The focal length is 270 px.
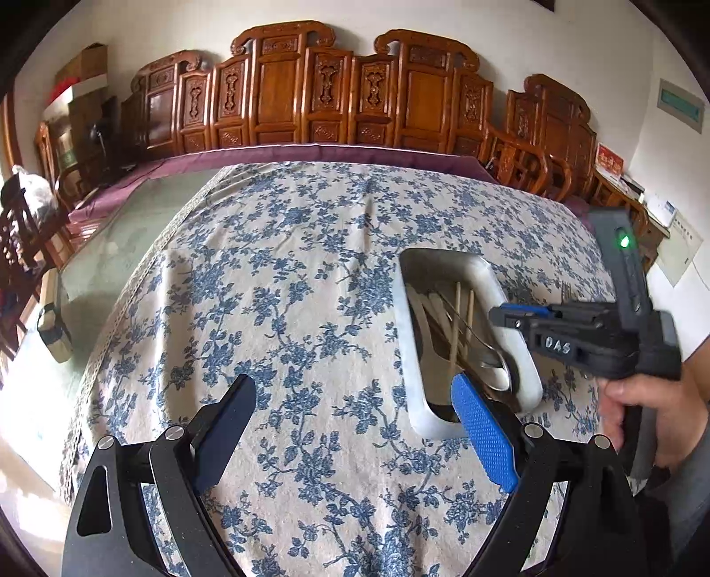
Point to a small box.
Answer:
(53, 328)

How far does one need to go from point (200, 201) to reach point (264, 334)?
1.267 ft

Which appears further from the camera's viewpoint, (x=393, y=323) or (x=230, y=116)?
(x=230, y=116)

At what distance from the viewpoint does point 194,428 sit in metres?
0.074

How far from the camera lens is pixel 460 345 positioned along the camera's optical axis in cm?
27.9

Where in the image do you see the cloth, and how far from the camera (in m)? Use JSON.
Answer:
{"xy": [275, 275], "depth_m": 0.348}

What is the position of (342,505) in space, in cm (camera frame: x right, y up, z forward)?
(-1.0, -16.6, 17.8)

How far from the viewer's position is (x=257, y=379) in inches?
9.82

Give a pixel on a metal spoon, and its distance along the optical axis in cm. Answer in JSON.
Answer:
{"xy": [486, 355], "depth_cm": 27.2}

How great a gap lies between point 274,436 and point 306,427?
0.030 meters

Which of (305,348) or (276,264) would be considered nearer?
(305,348)

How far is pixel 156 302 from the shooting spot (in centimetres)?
29.8

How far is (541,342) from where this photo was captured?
150 mm

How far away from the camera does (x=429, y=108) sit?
1.022 m

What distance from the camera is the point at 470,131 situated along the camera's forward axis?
3.505 feet

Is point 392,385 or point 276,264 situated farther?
point 276,264

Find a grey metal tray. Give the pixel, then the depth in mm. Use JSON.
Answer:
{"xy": [410, 339], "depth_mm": 233}

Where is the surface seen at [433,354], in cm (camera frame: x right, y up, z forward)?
(8.1, -5.4, 27.0)

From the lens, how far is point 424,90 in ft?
3.183

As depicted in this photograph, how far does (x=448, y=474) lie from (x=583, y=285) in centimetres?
45.4

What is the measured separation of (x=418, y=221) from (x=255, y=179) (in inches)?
14.57
